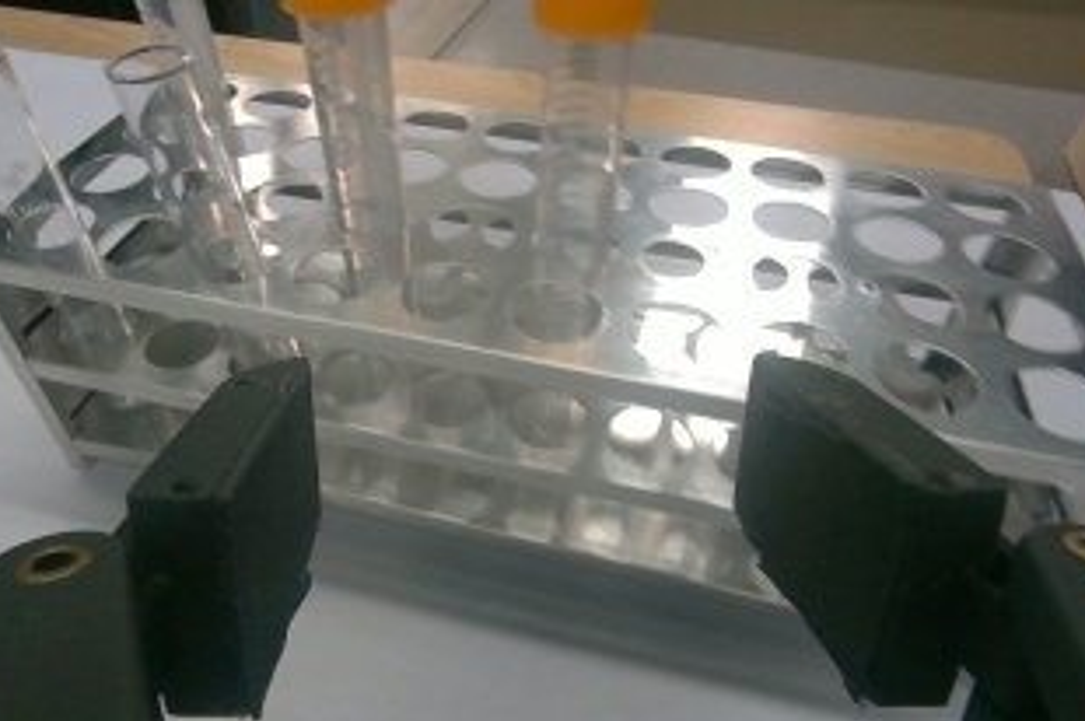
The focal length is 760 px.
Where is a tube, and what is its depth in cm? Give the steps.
Position in the image: (173, 138)
Endpoints: (158, 183), (227, 157)
Apparent size = sqrt((227 - 158)**2 + (183 - 157)**2) = 74 px
Actual size ~ 1.8 cm
Distance from the camera = focal length * actual size / apparent size = 760 * 1.8 / 74 = 18.5 cm
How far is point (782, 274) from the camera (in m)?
0.165
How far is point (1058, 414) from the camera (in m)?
0.137
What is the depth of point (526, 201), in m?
0.178
